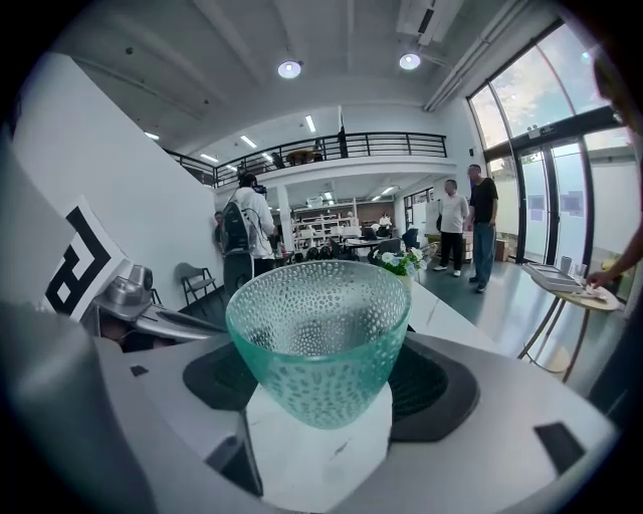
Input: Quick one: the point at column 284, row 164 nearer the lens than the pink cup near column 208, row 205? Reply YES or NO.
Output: can't see any pink cup
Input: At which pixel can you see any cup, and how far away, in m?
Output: column 318, row 342, 0.1 meters
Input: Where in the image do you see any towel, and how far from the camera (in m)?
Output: towel not visible
